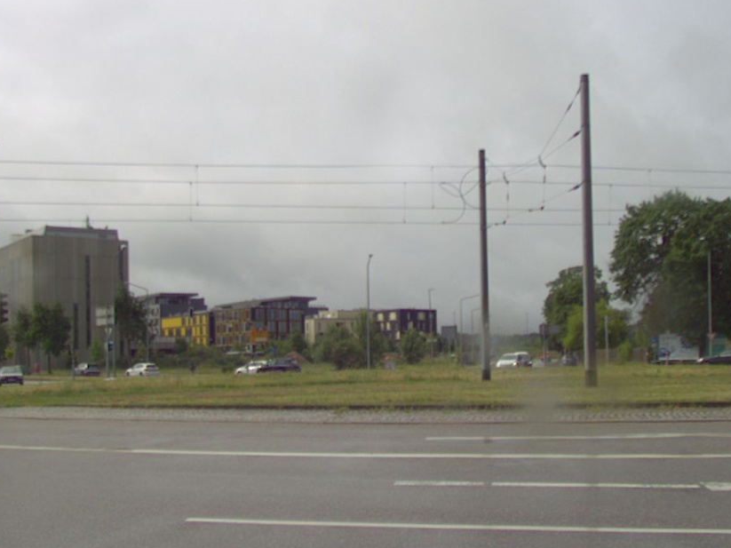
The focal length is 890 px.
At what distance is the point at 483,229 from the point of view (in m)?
34.3

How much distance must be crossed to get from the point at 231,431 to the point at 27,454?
381 cm

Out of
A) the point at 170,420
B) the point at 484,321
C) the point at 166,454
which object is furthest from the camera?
the point at 484,321

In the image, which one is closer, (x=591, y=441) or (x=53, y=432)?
(x=591, y=441)

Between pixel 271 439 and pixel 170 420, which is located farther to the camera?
pixel 170 420

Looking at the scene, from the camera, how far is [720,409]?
53.9 feet

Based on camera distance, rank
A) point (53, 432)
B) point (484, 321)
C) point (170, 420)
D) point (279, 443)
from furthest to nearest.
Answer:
1. point (484, 321)
2. point (170, 420)
3. point (53, 432)
4. point (279, 443)

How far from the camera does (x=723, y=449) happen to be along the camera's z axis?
440 inches

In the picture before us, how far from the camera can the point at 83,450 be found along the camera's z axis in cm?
1270

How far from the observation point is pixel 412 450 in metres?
11.9

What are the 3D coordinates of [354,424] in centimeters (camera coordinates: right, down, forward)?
(-19, 261, 1568)

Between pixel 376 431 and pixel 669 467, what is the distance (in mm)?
5572

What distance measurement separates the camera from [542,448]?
37.7 feet

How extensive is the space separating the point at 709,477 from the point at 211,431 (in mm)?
8754

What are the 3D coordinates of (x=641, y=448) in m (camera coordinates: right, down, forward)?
(3.59, 2.23, 11.62)

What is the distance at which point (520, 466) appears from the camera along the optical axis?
9.99 meters

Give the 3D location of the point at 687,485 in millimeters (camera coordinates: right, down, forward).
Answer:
(3082, 1986, 8583)

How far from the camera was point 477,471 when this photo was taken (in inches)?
383

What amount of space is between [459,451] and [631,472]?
2.66m

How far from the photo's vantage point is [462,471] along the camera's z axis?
9830 millimetres

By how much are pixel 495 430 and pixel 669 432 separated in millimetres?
2652

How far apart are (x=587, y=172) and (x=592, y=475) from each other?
1732 cm

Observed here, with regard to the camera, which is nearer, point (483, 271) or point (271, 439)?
point (271, 439)
